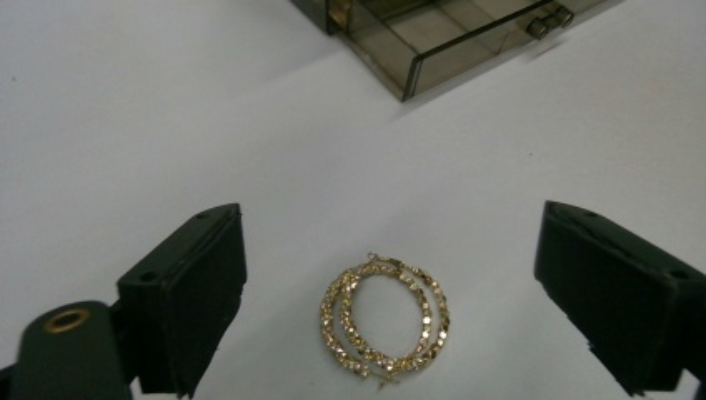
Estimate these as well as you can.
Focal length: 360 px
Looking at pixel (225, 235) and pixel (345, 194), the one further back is pixel (345, 194).
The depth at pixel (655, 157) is 20 centimetres.
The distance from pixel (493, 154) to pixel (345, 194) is 8 centimetres.
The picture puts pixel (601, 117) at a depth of 21 centimetres.
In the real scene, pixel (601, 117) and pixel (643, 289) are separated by 18 centimetres, point to point.
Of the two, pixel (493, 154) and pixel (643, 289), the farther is pixel (493, 154).
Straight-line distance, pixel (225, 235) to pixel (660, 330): 9 centimetres.
